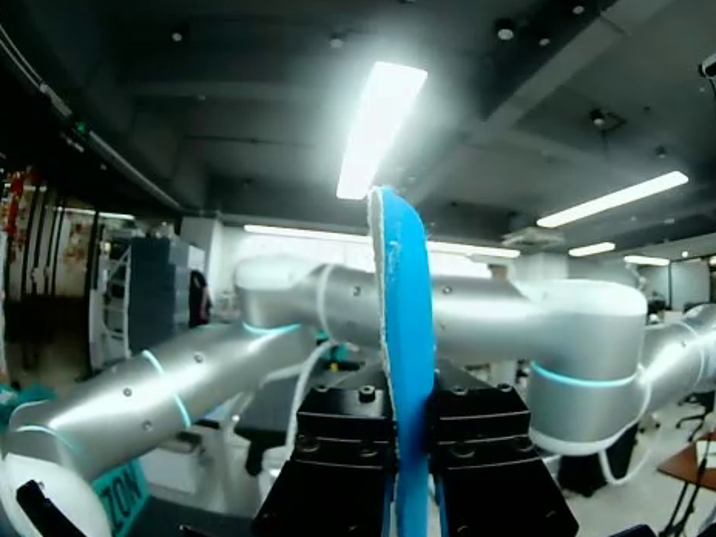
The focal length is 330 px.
Input: Find the depth of the point at (687, 193).
Output: Somewhere near 2.82 metres.
Input: How far away does the point at (511, 96) sit from the point where this was shot?
Output: It's roughly 1.91 metres from the lens.
Input: Estimate how far from the lens the point at (332, 142) is.
Output: I'd say 3.67 metres.
Input: Say the depth of the point at (516, 97).
Output: Depth: 1.91 metres.
Input: What's the camera depth reading for the point at (209, 42)?
Output: Maybe 2.13 metres.
Input: Give the depth of the point at (212, 422) relative to the camera.
Output: 1.21 metres from the camera.
Input: the camera and the point at (525, 215) more than 10 metres apart? Write 1 for yes and 0 for no.
Output: 0
